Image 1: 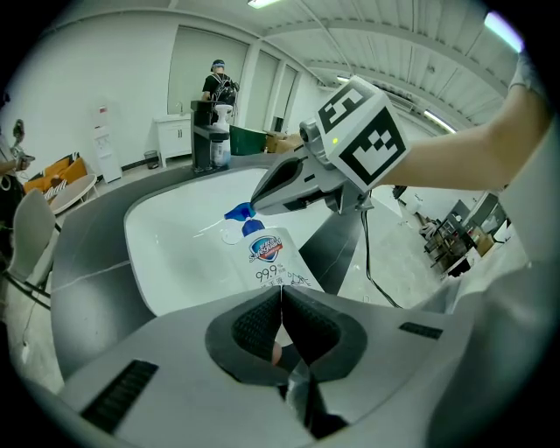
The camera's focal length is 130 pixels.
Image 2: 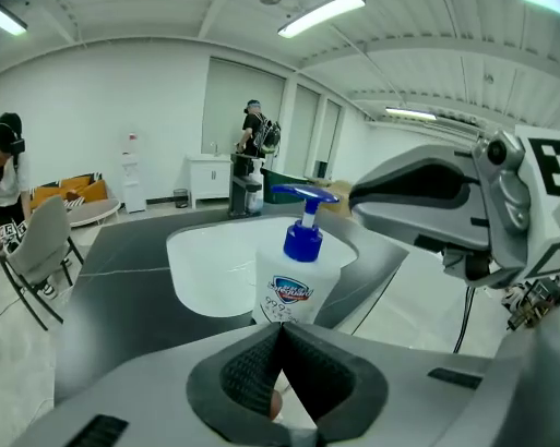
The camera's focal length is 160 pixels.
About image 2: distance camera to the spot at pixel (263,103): 322.9 cm
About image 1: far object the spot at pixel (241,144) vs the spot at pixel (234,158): the spot at pixel (241,144)
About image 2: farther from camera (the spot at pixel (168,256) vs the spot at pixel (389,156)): the spot at pixel (389,156)
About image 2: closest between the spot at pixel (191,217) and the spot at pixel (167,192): the spot at pixel (191,217)
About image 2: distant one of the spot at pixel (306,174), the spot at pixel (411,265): the spot at pixel (306,174)
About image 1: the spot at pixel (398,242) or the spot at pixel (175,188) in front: the spot at pixel (175,188)
